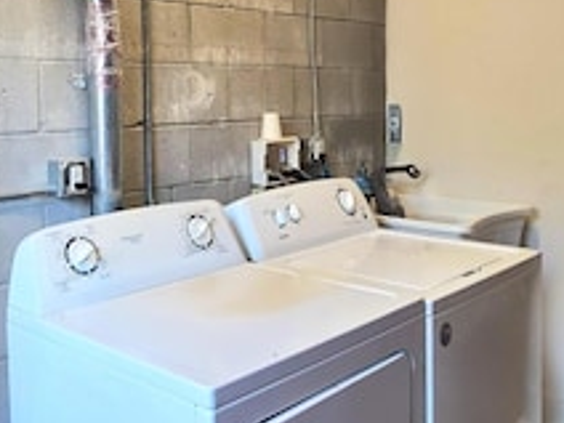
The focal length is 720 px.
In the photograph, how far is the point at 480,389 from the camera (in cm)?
196

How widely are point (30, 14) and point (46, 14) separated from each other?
0.17 feet

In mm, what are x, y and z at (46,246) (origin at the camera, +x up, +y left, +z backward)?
(-78, 521, -1525)

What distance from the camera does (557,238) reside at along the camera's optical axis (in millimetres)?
3117

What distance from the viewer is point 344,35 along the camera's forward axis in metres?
3.03

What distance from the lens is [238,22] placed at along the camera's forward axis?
96.7 inches

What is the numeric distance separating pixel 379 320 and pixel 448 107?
184 cm

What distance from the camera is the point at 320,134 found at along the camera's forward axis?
2.91m

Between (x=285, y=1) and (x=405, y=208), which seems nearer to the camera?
(x=285, y=1)

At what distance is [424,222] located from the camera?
2.87 meters

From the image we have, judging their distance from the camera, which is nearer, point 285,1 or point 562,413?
point 285,1

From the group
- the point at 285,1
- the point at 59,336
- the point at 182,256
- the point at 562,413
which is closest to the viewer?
the point at 59,336

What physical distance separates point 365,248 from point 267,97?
702mm

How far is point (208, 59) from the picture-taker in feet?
7.72

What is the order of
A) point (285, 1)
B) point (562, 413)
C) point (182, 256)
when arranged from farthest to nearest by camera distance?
point (562, 413) → point (285, 1) → point (182, 256)

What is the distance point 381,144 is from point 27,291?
2.11 m

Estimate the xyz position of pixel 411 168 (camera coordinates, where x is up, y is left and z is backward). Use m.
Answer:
(0.20, -0.51, -3.29)

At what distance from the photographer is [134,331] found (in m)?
1.42

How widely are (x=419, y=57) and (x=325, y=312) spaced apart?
194 centimetres

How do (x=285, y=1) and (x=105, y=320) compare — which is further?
(x=285, y=1)

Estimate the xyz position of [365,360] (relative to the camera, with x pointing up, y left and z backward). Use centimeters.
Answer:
(-29, -14, -154)

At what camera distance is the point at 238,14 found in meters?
2.45

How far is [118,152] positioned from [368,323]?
79cm
